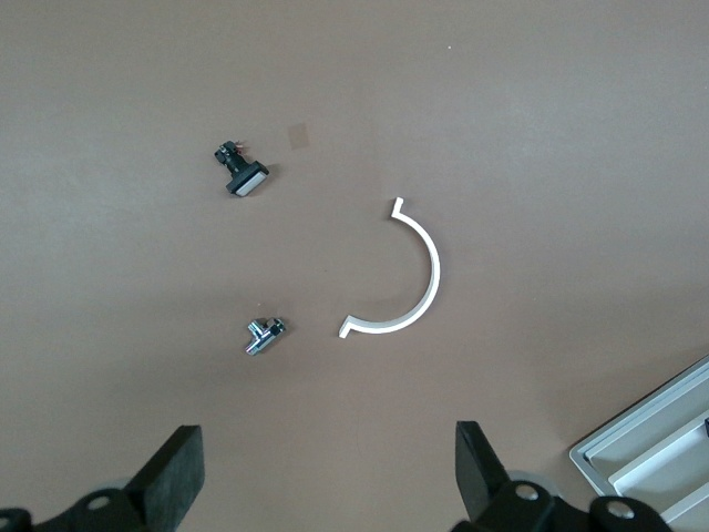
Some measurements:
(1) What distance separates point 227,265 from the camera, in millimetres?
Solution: 567 mm
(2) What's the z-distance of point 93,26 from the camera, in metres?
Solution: 0.526 m
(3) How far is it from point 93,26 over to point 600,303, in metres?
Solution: 0.738 m
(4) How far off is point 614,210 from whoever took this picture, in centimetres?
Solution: 55.1 cm
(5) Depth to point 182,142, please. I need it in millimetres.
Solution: 545 mm
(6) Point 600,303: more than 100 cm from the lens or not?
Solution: no
